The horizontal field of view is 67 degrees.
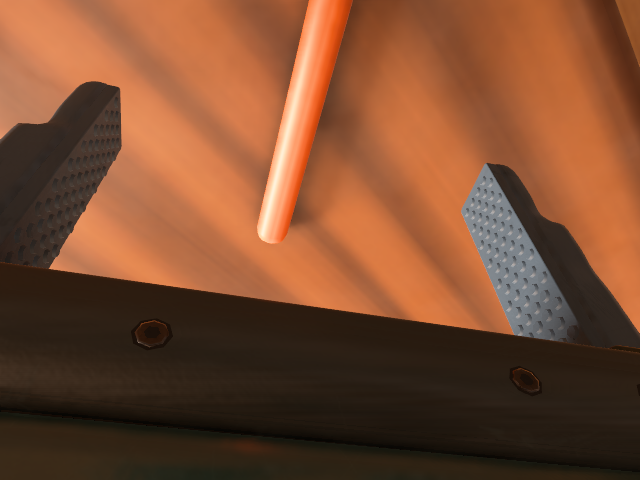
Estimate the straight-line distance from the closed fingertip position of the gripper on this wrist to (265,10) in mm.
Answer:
57

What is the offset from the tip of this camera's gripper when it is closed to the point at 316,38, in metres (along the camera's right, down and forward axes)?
(0.003, -0.041, 0.011)

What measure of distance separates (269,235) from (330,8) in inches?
3.78

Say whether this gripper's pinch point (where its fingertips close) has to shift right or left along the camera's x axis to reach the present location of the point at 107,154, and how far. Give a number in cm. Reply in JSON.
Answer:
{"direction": "left", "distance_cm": 5.5}

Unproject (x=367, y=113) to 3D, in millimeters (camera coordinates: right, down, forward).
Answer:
(19, -50, 192)

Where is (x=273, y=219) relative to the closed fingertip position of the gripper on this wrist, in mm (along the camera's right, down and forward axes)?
(-16, 18, 57)

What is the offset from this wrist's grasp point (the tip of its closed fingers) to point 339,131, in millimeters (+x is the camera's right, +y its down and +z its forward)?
(12, -18, 46)

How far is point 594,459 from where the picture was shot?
2.37 inches

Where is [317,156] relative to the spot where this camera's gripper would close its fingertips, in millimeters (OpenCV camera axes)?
(3, -9, 53)

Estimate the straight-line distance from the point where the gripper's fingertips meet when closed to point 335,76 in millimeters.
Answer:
48

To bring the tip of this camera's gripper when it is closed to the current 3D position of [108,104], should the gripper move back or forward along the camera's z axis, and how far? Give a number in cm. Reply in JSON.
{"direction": "back", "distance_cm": 2.4}

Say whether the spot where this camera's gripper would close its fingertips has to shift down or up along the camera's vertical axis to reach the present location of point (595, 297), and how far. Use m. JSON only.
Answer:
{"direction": "down", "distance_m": 0.039}

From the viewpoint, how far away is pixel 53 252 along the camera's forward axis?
10.5 cm

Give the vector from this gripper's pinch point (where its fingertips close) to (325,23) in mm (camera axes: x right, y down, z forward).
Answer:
(6, -44, 7)

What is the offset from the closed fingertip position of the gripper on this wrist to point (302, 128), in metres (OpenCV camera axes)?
(-0.003, -0.015, 0.031)

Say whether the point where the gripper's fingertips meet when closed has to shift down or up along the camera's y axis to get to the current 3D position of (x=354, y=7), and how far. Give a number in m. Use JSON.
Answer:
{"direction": "up", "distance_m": 0.054}

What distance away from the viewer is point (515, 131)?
0.199 meters

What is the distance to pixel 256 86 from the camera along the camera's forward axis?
0.602 feet
